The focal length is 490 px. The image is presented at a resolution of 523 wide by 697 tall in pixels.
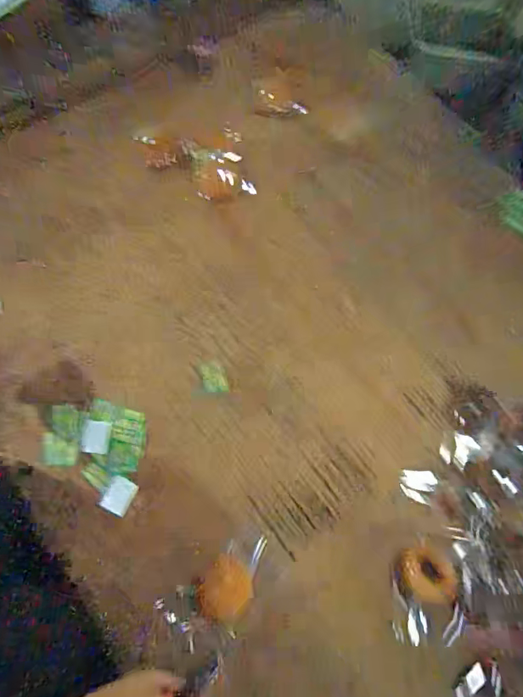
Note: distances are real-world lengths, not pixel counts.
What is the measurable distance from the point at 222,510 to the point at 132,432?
191 millimetres

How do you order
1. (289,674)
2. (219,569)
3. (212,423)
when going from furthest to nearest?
(212,423) > (219,569) > (289,674)

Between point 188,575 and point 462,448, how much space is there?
0.482m

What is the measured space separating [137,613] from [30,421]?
1.067ft

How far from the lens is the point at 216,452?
0.804m

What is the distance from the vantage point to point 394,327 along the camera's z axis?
811mm

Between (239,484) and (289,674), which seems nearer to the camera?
(289,674)

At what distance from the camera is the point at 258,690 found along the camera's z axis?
25.18 inches

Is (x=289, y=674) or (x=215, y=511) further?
(x=215, y=511)

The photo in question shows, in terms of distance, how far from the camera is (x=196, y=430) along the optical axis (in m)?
0.808

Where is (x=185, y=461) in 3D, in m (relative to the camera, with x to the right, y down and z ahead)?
(-0.124, 0.185, 0.797)

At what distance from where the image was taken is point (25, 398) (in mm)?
757

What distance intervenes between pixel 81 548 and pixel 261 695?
32.3cm

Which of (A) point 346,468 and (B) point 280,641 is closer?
(B) point 280,641

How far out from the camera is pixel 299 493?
2.604ft

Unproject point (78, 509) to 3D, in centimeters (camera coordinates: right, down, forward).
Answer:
(-27.7, 24.3, 73.7)

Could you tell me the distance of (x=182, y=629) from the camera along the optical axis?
681 mm

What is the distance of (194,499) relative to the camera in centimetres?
78.6

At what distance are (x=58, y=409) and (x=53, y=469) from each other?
91mm

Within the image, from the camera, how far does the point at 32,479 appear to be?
73.3 centimetres

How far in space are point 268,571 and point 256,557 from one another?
0.027 meters

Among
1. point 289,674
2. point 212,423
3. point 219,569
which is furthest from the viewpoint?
point 212,423

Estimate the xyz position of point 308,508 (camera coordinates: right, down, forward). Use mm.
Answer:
(76, 258, 784)
